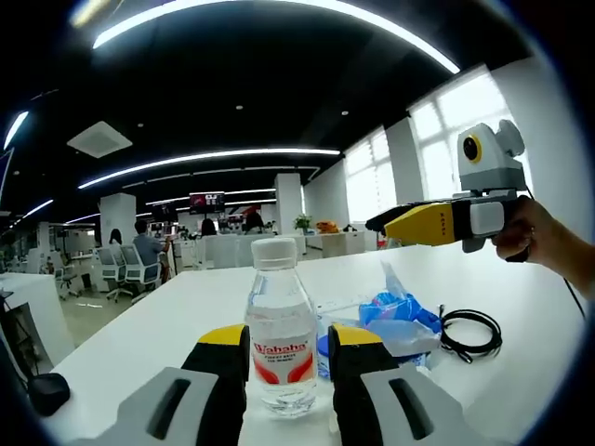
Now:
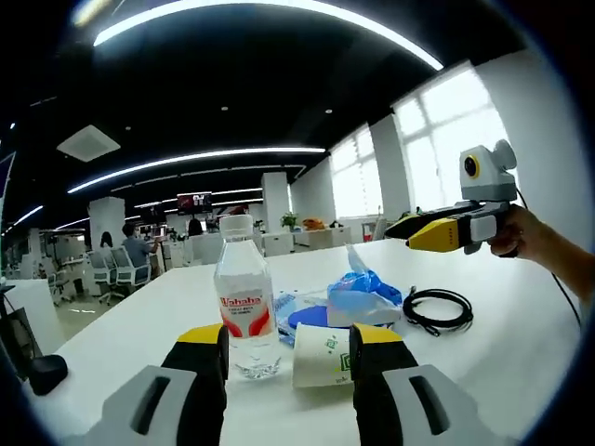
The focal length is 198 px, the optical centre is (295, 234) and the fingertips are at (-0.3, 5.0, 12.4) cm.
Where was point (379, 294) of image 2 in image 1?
[420, 321]
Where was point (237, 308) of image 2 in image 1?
[276, 355]
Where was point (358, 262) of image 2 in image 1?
[396, 283]
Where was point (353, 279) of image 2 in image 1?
[395, 305]
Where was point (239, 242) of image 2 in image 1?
[276, 272]
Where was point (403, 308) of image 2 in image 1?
[441, 335]
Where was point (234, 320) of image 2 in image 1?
[271, 367]
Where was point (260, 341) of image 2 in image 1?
[300, 385]
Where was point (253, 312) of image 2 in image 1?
[295, 359]
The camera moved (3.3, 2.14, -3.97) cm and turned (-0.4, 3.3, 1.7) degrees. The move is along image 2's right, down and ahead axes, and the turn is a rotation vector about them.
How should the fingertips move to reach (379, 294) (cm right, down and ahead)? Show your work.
In image 1: (420, 321)
Lens distortion: too large to triangulate
Depth ≈ 24.2 cm
Right of the camera ≈ 11.5 cm
Down from the camera ≈ 8.0 cm
Offset = (right, down, depth) - fingertips = (11.5, 8.0, 24.2) - (-0.3, 5.0, 12.4) = (11.8, 3.0, 11.8) cm
Would the fingertips close on that exact spot? no
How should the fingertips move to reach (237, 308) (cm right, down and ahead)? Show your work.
In image 1: (276, 355)
Lens distortion: too large to triangulate
Depth ≈ 16.1 cm
Right of the camera ≈ -5.1 cm
Down from the camera ≈ 6.5 cm
Offset = (right, down, depth) - fingertips = (-5.1, 6.5, 16.1) - (-0.3, 5.0, 12.4) = (-4.8, 1.5, 3.7) cm
Would the fingertips close on that exact spot? no
